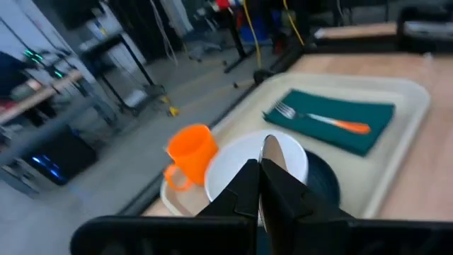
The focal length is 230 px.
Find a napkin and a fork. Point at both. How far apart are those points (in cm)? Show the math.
Napkin: at (373, 113), depth ≈ 41.2 cm
Fork: at (357, 127), depth ≈ 40.2 cm
Difference in the image plane ≈ 4.3 cm
Depth difference = 41.2 - 40.2 = 1.0 cm
Straight-line distance = √(difference in the image plane² + depth difference²) = √(4.3² + 1.0²) = 4.4 cm
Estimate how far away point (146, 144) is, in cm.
255.6
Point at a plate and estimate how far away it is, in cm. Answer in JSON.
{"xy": [241, 151], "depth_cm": 39.0}
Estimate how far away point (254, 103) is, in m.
0.589
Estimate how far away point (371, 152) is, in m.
0.366
